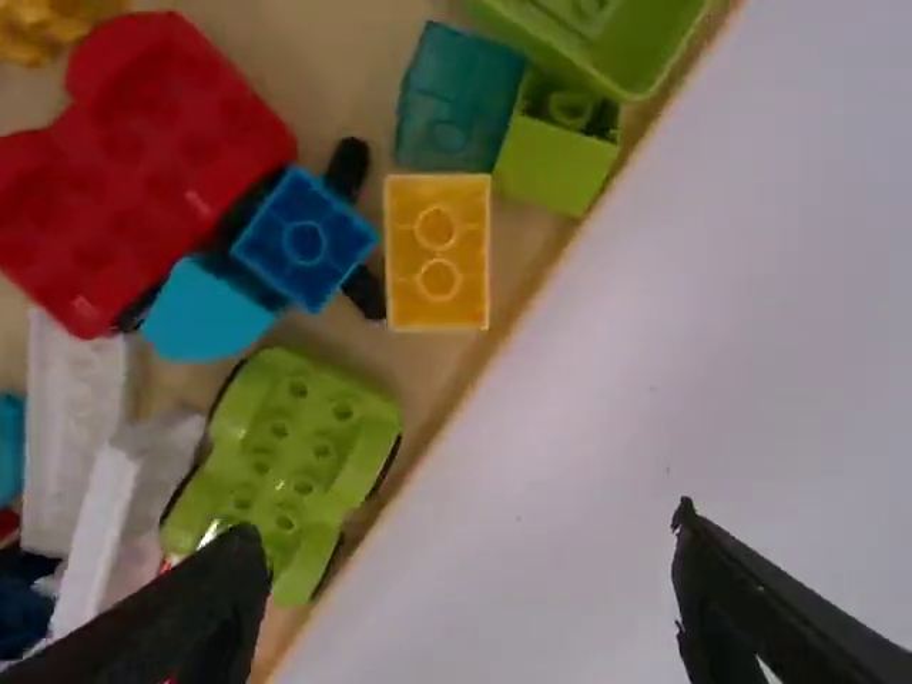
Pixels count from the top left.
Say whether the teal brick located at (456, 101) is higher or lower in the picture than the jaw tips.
Higher
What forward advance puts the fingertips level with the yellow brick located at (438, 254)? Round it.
About 4 in
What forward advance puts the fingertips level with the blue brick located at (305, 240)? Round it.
About 4 in
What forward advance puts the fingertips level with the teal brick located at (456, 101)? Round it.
About 5 in
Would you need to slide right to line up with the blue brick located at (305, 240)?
Nope
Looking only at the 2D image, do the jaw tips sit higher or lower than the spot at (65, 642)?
Higher
